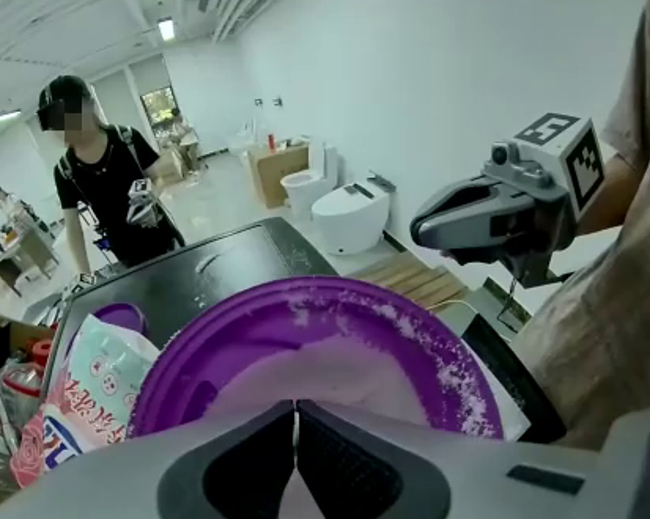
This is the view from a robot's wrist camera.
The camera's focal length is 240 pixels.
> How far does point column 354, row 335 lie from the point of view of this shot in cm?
15.6cm.
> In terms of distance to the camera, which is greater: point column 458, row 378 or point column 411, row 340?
Point column 411, row 340, I'd say.
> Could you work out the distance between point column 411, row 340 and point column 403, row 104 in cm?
The distance is about 184.1cm.
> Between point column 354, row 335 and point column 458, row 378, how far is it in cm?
Around 7.2cm, point to point.
